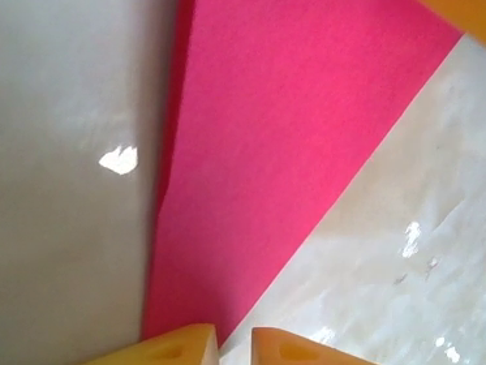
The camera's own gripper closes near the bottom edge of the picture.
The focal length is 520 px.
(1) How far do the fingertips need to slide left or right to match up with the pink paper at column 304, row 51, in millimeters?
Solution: 11 mm right, roughly.
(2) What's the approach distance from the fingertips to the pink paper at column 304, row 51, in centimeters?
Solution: Still 1.3 cm.
